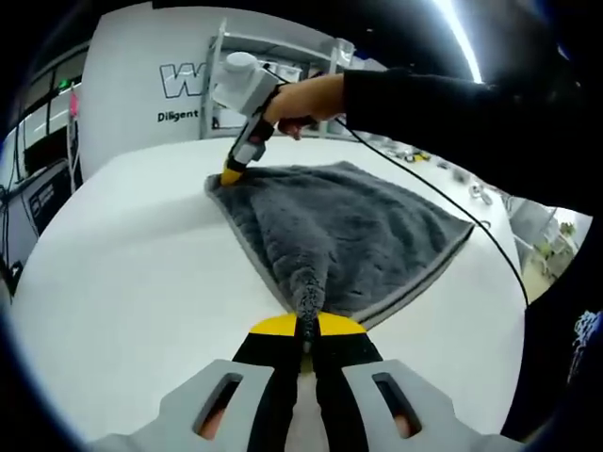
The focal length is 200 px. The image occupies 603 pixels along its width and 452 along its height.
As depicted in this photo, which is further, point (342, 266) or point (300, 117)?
point (300, 117)

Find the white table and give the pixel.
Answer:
[132,264]

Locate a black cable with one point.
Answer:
[452, 201]

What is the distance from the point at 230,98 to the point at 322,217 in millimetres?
182

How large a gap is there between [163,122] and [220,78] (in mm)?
2432

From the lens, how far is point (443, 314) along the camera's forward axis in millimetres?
135

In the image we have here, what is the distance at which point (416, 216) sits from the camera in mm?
256

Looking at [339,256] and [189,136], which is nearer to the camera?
[339,256]

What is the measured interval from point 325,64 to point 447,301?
3.040 meters

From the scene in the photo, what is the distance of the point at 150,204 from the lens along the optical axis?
23.3 centimetres

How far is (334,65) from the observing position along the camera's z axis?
1.951 m

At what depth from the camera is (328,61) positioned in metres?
1.951

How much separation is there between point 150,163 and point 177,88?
6.867ft

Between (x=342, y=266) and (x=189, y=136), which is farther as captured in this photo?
(x=189, y=136)

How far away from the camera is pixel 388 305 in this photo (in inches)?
5.30

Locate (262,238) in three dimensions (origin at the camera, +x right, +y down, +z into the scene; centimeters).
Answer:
(-4.1, 1.2, 18.7)

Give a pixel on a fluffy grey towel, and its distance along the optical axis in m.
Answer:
(349, 231), 0.202 m

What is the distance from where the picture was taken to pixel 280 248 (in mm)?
166

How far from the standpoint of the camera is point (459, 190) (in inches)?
26.83

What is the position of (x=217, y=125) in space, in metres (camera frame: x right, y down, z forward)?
(-0.992, -1.133, 1.895)
